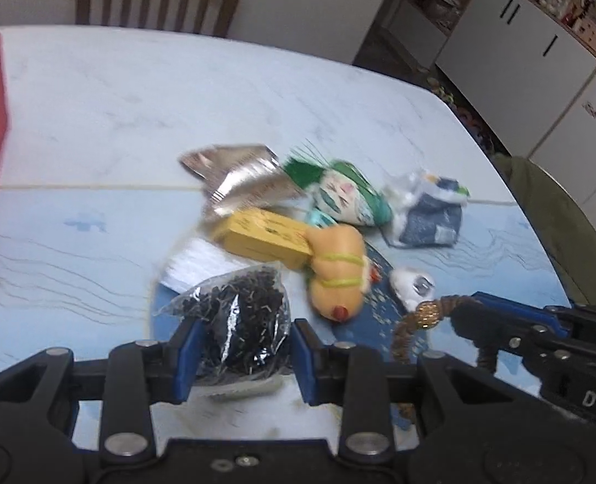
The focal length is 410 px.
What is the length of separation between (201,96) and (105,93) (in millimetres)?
113

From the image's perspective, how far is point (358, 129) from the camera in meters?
0.530

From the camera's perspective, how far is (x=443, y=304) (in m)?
0.203

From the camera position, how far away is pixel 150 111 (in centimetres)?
40.7

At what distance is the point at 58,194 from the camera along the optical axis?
305 mm

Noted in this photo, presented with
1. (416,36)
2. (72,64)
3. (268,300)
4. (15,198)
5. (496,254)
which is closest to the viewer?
(268,300)

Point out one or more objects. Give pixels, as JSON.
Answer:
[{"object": "hair tie", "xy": [414, 329]}]

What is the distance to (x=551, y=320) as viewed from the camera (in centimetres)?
16.3

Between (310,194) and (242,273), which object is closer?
(242,273)

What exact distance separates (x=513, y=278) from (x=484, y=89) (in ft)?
7.146

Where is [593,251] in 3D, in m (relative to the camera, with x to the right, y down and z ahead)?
(0.529, 0.021, 0.590)

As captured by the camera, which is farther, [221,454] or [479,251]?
[479,251]

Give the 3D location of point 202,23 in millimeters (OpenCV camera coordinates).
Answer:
(-255, -616, 1018)

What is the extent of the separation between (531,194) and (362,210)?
473 millimetres

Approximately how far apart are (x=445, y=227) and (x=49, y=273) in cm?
39.0

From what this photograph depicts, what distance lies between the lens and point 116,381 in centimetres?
8.0

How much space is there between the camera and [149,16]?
3.198ft

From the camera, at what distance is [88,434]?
0.707ft
